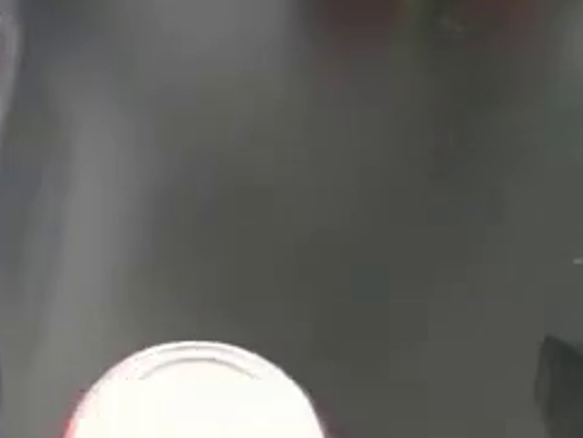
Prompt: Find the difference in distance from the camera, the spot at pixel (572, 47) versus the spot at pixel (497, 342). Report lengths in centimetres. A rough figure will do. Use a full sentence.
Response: The depth of the spot at pixel (572, 47) exceeds that of the spot at pixel (497, 342) by 8 centimetres.

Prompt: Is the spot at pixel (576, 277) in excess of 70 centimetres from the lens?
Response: no

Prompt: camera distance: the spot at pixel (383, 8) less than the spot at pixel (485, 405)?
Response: no

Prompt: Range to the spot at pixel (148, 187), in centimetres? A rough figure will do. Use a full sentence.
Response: The depth of the spot at pixel (148, 187) is 33 centimetres.

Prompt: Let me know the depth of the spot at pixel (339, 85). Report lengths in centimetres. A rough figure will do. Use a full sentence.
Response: The distance from the camera to the spot at pixel (339, 85) is 37 centimetres.

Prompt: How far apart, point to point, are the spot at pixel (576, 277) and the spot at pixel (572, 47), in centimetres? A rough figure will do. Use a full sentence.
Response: The segment joining the spot at pixel (576, 277) and the spot at pixel (572, 47) has a length of 13 centimetres.

